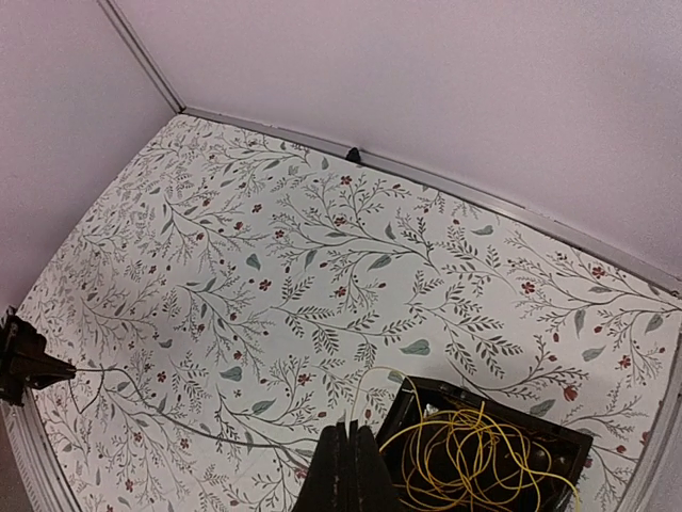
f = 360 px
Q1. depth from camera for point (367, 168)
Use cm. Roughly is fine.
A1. 54

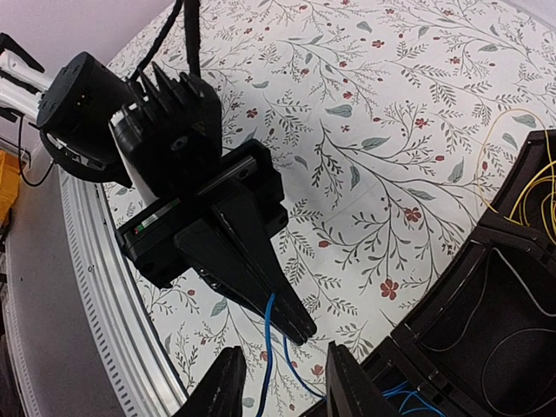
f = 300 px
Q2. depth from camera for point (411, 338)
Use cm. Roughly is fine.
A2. 20

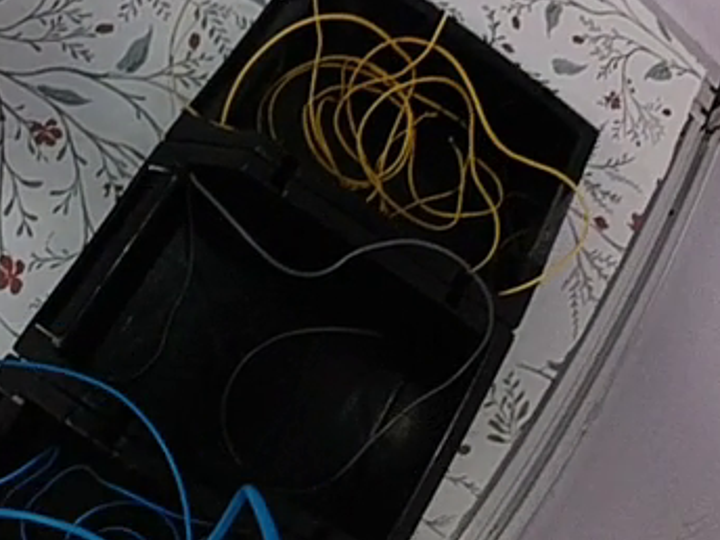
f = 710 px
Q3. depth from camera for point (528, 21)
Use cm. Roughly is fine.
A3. 46

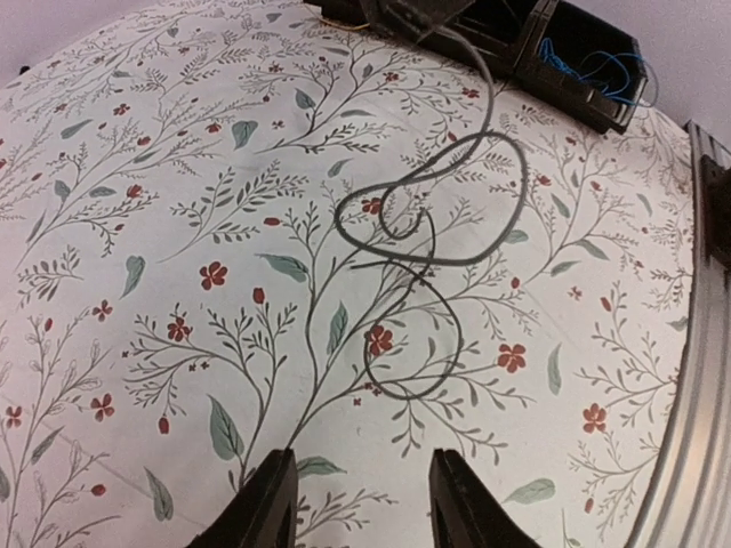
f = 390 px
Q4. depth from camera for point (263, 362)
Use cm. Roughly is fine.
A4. 18

